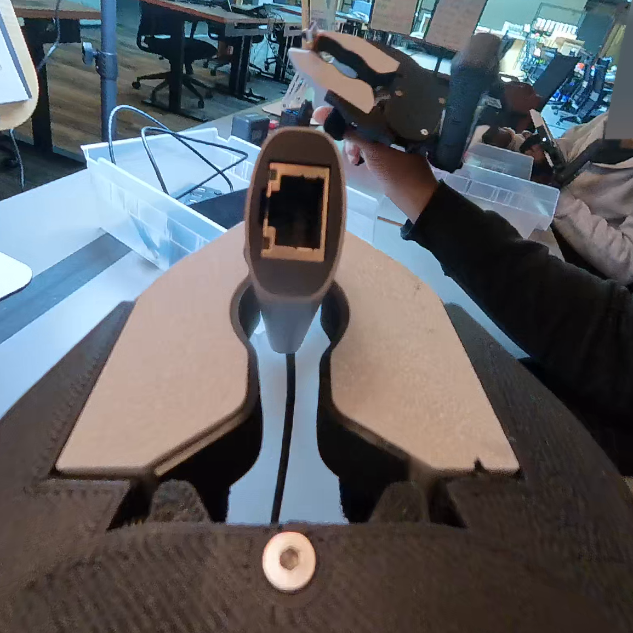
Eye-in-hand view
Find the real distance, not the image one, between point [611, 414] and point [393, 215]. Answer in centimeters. 43.6 cm.
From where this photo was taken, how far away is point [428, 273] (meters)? 0.626 m.
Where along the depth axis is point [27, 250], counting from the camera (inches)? 18.2 in.
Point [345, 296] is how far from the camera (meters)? 0.098 m.
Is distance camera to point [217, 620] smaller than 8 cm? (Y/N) Y.
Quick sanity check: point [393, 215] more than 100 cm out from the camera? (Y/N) N.
